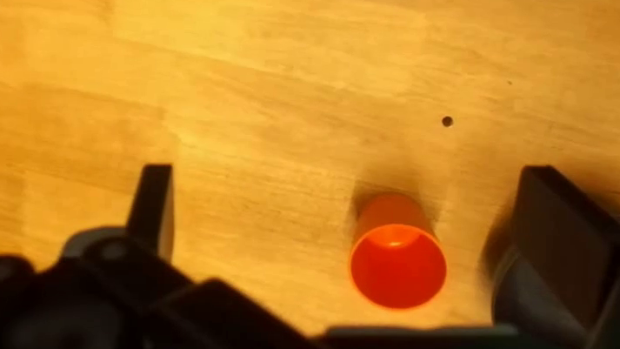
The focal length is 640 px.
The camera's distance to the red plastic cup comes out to 56.3cm.
